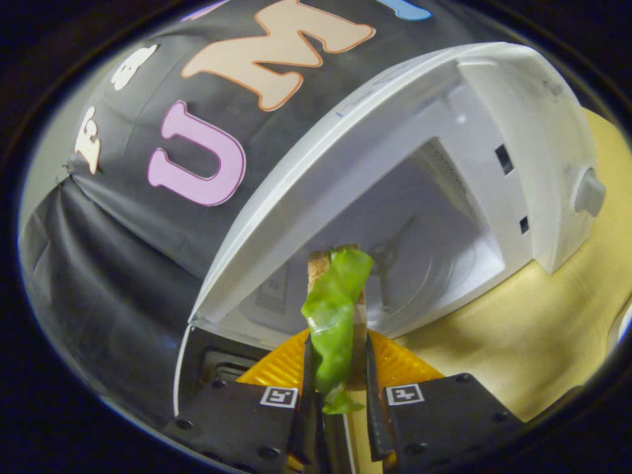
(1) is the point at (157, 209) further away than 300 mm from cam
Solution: yes
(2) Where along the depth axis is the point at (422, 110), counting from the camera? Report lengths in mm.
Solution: The depth is 69 mm.
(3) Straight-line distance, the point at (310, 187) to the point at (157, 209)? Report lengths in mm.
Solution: About 697 mm apart.
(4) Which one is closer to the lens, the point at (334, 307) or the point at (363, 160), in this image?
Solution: The point at (363, 160) is closer to the camera.
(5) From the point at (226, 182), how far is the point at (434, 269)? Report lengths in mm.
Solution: About 516 mm, straight-line.
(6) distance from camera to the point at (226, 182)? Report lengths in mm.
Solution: Roughly 504 mm.
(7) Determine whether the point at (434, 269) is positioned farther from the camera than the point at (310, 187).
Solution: yes
